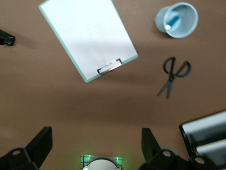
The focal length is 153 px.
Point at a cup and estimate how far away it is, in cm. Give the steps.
Position in the image: (193, 20)
Opposite edges: (172, 5), (182, 37)
Apparent span = √((182 - 172)² + (37 - 5)²) = 34 px
True span ≈ 9.2 cm
Distance from the camera = focal length × true span / apparent span = 153 × 9.2 / 34 = 41.4 cm
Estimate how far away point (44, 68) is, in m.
0.58
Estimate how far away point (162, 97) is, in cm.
59.4
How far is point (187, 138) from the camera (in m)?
0.62
